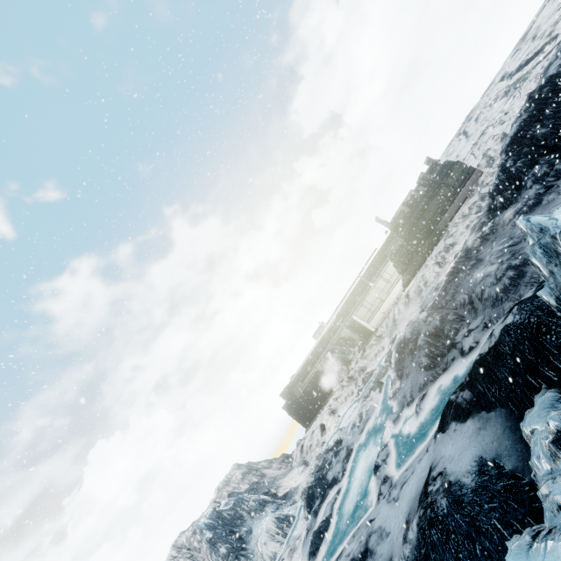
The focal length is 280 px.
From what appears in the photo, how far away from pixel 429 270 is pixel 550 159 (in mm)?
11408

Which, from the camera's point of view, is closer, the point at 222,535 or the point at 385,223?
the point at 222,535

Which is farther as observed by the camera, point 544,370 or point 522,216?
point 544,370

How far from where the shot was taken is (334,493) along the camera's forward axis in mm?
15172

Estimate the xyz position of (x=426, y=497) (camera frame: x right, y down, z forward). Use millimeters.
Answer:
(3589, 5336, 6898)

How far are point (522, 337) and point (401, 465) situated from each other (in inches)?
282

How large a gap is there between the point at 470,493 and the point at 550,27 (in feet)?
176

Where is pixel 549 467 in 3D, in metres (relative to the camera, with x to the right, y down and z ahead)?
(4.46, 3.11, 4.66)

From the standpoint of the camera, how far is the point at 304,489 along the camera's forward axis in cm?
1692

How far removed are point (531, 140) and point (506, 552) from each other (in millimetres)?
18397

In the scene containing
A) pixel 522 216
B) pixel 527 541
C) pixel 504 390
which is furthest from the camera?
pixel 504 390

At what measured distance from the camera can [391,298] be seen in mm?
29188

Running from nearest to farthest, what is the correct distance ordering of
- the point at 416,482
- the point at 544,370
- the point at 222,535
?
the point at 544,370 → the point at 416,482 → the point at 222,535

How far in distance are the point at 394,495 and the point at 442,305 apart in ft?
28.1

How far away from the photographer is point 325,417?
2686cm

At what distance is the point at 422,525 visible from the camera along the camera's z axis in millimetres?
6582

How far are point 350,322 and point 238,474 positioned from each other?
19.5 meters

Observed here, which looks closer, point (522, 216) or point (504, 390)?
point (522, 216)

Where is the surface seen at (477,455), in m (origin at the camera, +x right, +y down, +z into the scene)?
(4.53, 4.03, 6.46)

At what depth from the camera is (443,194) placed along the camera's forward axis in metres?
27.3

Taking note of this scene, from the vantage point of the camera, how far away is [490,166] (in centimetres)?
2597

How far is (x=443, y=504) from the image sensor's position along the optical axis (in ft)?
20.0

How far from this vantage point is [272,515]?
63.6 feet
